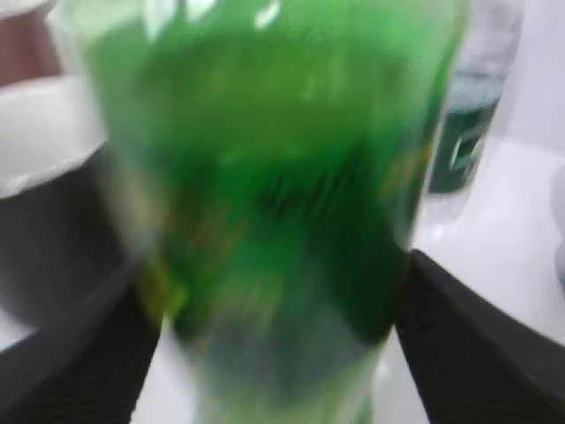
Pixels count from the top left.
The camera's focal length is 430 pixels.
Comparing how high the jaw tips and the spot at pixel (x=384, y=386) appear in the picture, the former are higher.
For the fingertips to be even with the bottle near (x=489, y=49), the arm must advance 7 cm.
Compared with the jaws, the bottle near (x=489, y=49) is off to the right.
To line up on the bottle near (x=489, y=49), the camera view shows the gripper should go up.
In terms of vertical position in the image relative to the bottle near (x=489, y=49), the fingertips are further down.
